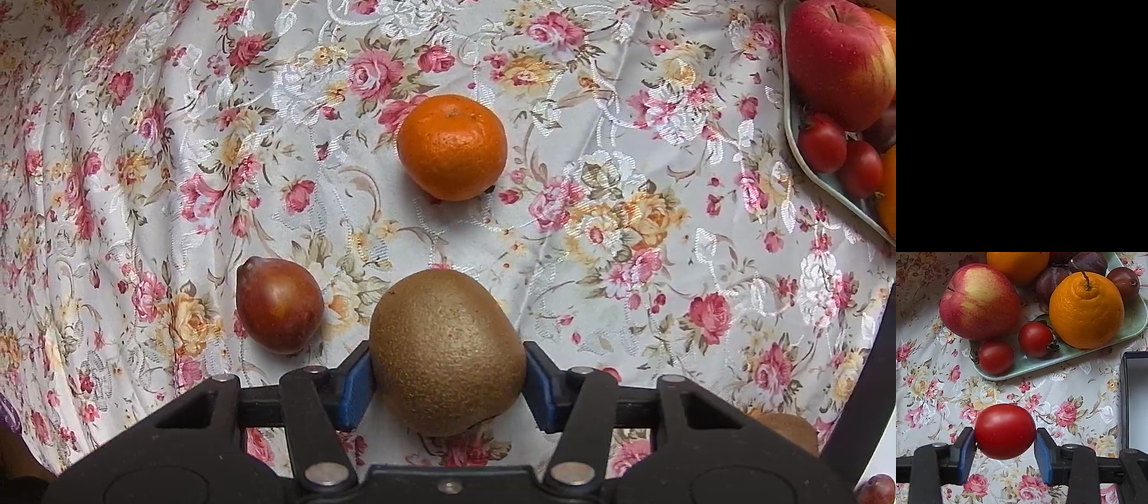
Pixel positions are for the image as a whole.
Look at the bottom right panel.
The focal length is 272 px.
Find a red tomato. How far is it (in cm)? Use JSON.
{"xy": [1005, 431], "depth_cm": 12.3}
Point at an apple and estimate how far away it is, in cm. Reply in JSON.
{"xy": [981, 302], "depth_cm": 22.6}
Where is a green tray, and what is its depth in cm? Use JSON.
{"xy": [1137, 322], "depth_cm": 24.8}
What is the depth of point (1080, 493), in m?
0.06
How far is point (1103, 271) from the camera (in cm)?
25.4
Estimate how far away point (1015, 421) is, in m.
0.12
